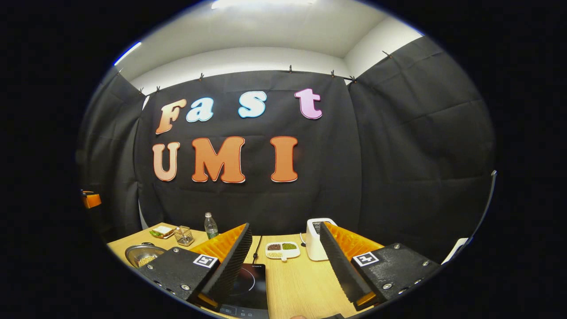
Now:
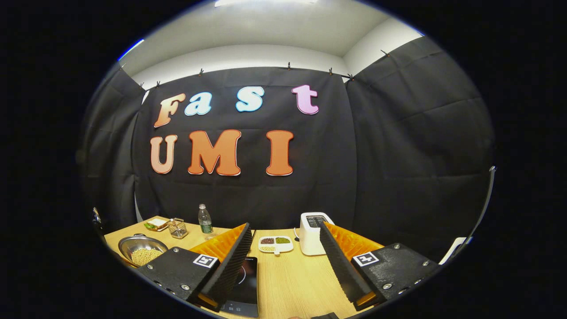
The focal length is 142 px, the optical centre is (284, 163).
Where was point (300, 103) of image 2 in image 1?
[303, 108]
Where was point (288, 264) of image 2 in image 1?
[295, 270]
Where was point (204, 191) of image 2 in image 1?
[209, 199]
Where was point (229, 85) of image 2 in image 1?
[231, 90]
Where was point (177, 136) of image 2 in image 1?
[180, 143]
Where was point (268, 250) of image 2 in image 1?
[275, 256]
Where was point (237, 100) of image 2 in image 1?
[239, 105]
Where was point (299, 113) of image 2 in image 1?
[303, 118]
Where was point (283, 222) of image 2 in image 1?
[289, 228]
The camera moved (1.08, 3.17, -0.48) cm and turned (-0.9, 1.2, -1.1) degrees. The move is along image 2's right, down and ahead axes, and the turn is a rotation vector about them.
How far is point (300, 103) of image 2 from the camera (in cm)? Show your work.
Same point in image 1: (303, 108)
Lens distortion: too large to triangulate
Depth by eye ≈ 95.6 cm
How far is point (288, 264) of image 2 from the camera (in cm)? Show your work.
Same point in image 1: (295, 270)
Lens distortion: too large to triangulate
Depth by eye ≈ 42.0 cm
